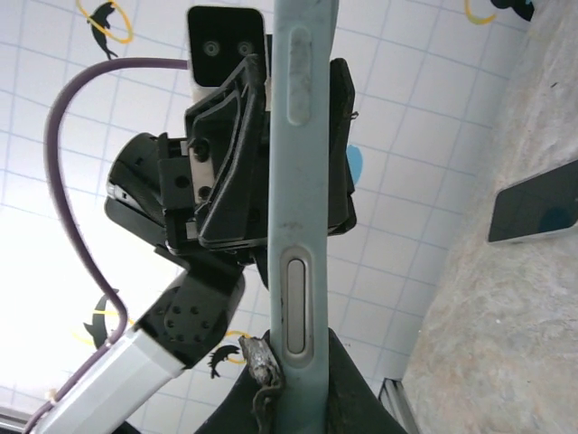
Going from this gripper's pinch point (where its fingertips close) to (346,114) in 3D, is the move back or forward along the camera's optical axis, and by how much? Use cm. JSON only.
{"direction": "forward", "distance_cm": 3.1}

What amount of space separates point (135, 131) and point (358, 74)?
40.4cm

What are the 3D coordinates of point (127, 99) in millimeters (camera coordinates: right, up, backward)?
(-290, 207, -618)

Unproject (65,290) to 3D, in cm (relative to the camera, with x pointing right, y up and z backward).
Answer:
(-43.8, -14.1, -67.6)

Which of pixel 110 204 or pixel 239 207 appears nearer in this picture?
pixel 239 207

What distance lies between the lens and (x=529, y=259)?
37.6cm

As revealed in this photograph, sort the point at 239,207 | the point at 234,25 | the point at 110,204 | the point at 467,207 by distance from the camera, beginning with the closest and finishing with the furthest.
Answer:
the point at 239,207 < the point at 234,25 < the point at 110,204 < the point at 467,207

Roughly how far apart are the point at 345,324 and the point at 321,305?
0.630m

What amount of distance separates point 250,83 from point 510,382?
0.395 metres

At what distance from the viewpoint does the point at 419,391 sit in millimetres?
533

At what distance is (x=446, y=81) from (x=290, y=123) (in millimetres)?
625

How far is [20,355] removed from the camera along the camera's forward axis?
0.699 meters

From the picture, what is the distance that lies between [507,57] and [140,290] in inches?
30.33

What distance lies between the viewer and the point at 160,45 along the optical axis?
602 mm

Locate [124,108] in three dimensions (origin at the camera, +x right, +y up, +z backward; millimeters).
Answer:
(-298, 192, -621)

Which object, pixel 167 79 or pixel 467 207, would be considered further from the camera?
pixel 167 79

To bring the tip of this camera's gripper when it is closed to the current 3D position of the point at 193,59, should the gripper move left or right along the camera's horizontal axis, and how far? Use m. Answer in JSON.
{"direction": "left", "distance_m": 0.055}

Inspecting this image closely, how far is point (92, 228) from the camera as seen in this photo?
65.5cm

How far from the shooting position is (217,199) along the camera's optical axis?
143 millimetres

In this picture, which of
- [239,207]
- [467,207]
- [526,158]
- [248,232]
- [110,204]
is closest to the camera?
[239,207]

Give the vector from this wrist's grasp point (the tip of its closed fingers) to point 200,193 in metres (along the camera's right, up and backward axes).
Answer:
(-0.044, 0.046, -0.067)

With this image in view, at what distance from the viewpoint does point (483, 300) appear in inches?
17.23

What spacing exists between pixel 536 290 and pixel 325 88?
384mm

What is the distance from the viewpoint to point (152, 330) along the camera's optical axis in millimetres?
269

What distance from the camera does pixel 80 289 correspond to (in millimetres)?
675

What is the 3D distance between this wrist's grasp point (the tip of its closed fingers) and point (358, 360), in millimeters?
636
